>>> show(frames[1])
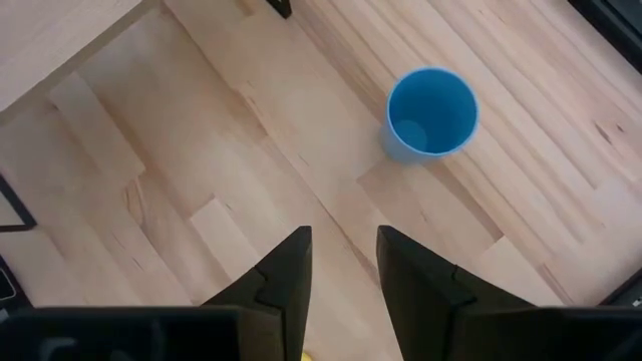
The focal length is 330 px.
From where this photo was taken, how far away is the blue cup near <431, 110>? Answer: 34.2 centimeters
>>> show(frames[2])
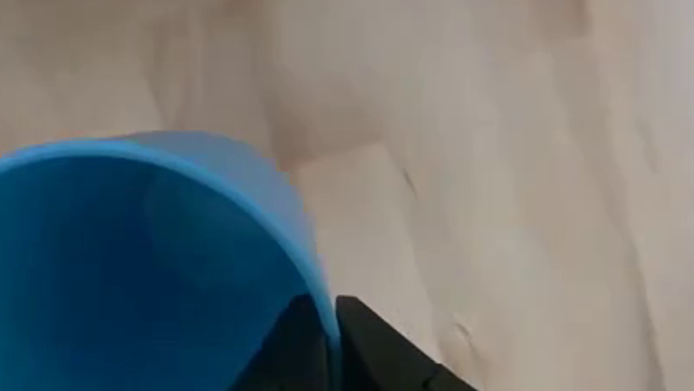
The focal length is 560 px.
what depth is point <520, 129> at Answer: 24.9 centimeters
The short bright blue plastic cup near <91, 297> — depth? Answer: 13.7 centimeters
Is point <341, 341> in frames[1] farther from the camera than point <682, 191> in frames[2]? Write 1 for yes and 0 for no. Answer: 1
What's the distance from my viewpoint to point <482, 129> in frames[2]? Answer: 24.8 centimeters
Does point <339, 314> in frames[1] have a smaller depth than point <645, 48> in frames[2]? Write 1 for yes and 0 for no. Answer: 0
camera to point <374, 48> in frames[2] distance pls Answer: 24.3 centimeters
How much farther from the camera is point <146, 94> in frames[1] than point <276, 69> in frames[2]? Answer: 15.5 centimeters
